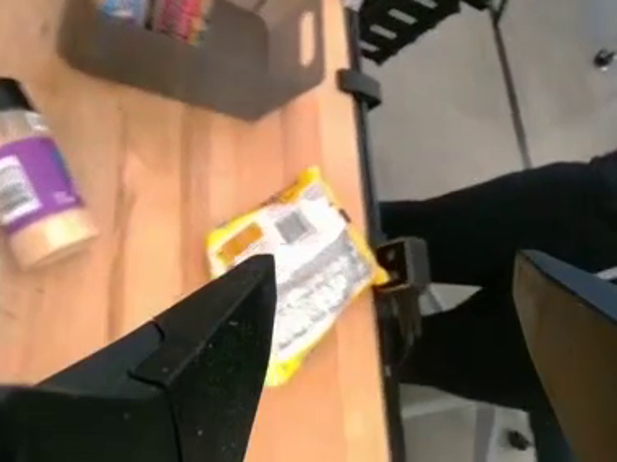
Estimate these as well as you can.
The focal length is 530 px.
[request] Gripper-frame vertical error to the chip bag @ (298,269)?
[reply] 5.8 inches down
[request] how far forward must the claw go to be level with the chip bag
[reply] 10.0 inches
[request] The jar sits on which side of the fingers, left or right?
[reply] left
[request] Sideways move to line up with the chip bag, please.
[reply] 1.7 inches to the left
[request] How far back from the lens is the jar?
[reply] 11.8 inches
